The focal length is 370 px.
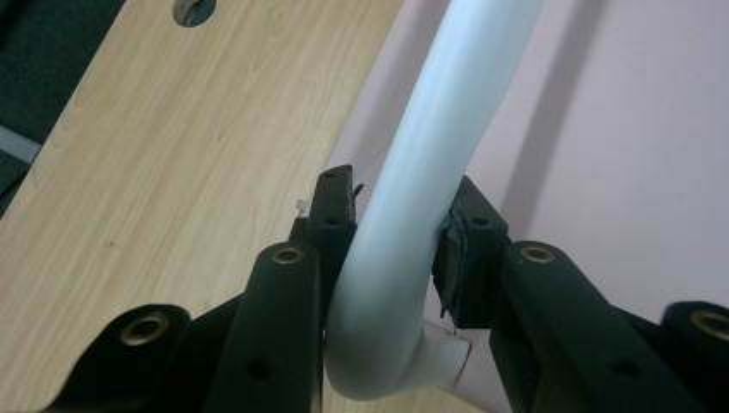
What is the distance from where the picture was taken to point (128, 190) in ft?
1.135

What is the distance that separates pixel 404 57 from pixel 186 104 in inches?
9.19

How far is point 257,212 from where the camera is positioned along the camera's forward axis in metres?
0.320

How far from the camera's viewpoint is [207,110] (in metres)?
0.352

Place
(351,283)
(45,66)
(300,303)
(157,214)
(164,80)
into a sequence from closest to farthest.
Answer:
(300,303), (351,283), (157,214), (164,80), (45,66)

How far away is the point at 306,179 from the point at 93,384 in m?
0.275

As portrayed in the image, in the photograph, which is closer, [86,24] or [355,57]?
[355,57]

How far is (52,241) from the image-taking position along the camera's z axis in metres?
0.345

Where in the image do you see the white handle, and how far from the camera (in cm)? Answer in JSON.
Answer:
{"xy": [451, 104], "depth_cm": 8.4}

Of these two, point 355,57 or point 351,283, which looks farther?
point 355,57

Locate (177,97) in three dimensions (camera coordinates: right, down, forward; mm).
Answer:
(-180, -106, 361)

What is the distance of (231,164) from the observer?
0.335 m

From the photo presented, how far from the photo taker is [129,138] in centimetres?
35.9

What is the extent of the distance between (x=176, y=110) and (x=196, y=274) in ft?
0.527

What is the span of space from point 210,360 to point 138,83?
39.8 centimetres

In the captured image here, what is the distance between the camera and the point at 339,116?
1.083 ft

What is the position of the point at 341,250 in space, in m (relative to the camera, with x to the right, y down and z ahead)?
(-0.005, 0.010, 0.088)

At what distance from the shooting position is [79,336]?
32.0 centimetres

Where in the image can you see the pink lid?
(619, 155)
